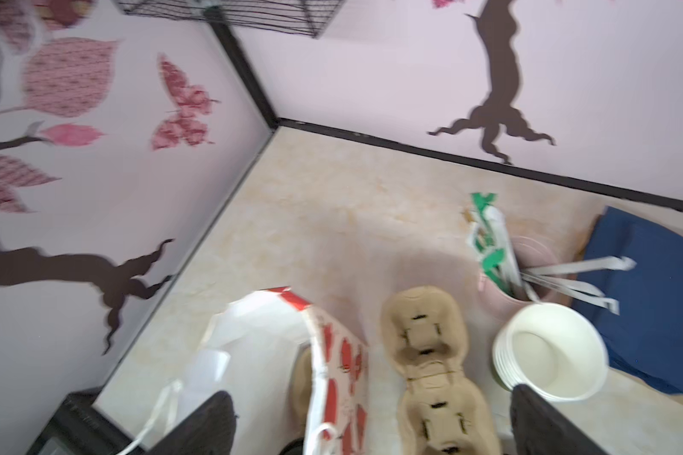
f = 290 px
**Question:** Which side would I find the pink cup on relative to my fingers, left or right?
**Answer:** right

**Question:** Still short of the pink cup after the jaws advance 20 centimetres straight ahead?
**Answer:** yes

